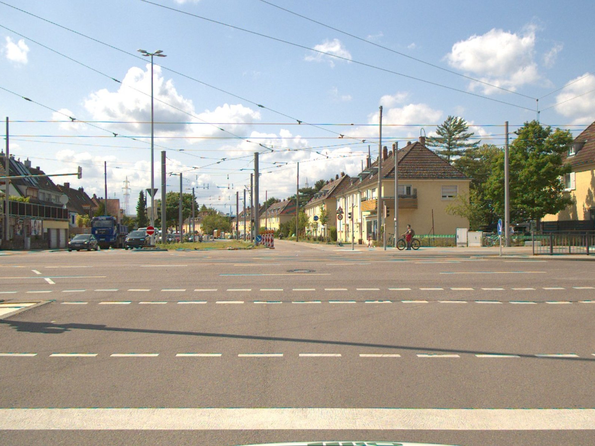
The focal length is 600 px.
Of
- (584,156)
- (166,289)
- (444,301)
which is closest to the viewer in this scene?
(444,301)

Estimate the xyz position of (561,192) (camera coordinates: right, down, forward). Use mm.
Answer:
(22238, -2422, 49711)

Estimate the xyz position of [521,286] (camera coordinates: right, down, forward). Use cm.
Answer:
(507, 136, 1339)

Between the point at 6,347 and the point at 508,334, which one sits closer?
the point at 6,347

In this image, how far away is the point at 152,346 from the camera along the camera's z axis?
292 inches

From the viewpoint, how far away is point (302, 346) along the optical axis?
7.46 metres

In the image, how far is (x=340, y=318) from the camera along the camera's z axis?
9429 millimetres

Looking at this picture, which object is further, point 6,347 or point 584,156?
point 584,156

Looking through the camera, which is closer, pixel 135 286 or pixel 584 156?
pixel 135 286

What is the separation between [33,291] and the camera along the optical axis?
1323 centimetres

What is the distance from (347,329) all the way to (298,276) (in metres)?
7.09

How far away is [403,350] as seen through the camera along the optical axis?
23.8 ft

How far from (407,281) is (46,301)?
7.85 m

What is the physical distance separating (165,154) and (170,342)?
5048 cm

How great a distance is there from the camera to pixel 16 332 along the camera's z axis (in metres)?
8.22

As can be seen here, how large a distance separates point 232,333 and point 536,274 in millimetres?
10394

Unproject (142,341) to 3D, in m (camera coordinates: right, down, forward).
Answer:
(-1.99, 1.45, 7.82)

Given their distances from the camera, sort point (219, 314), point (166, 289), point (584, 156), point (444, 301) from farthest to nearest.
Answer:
point (584, 156)
point (166, 289)
point (444, 301)
point (219, 314)

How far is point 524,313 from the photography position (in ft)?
32.9

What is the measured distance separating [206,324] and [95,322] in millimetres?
1665

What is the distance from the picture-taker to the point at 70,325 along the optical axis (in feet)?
29.3

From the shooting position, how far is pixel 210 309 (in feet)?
34.3

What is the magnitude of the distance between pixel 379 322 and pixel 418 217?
51.4m
